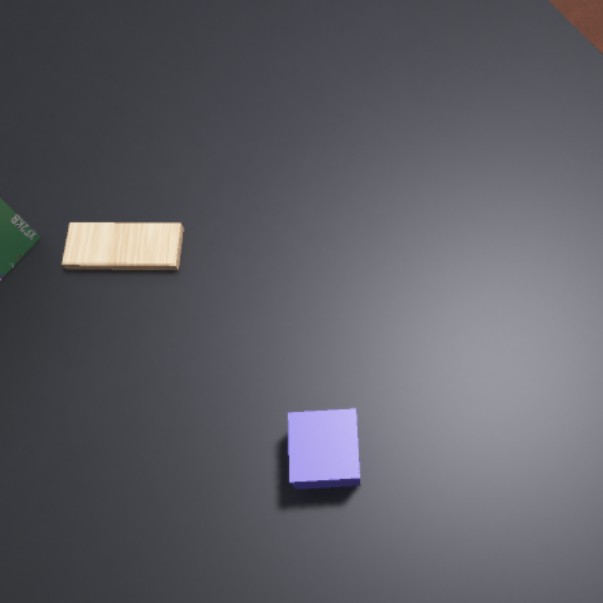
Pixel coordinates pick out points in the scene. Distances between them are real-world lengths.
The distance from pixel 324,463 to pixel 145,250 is 0.13 meters.
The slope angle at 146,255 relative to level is 1°.
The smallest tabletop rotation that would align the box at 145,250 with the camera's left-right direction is 3°.
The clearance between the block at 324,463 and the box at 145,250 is 0.09 meters.
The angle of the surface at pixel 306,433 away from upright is 90°.
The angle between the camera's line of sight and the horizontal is 67°.
